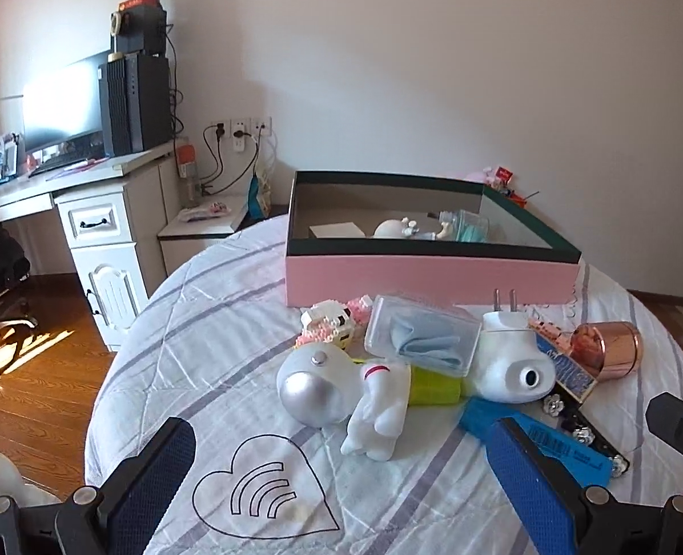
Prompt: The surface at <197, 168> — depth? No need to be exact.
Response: From the look of it, the surface at <197, 168> is 1.4 m from the camera.

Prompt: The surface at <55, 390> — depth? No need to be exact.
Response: From the look of it, the surface at <55, 390> is 1.0 m from the camera.

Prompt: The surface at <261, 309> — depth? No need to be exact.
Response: From the look of it, the surface at <261, 309> is 0.3 m from the camera.

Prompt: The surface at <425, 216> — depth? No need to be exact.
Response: From the look of it, the surface at <425, 216> is 0.5 m from the camera.

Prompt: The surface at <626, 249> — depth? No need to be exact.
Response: From the look of it, the surface at <626, 249> is 1.6 m from the camera.

